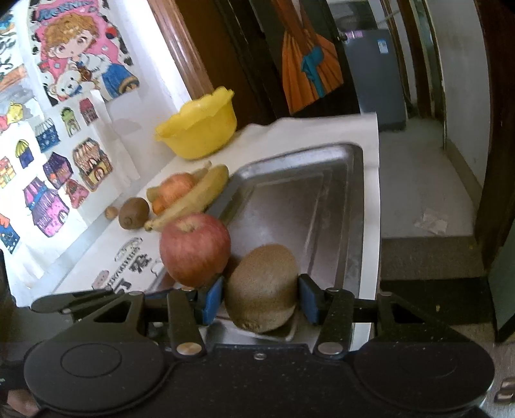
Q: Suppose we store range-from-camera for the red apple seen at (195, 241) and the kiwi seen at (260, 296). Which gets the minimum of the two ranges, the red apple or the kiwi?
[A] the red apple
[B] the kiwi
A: B
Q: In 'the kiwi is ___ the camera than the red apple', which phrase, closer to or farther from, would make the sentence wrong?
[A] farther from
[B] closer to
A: A
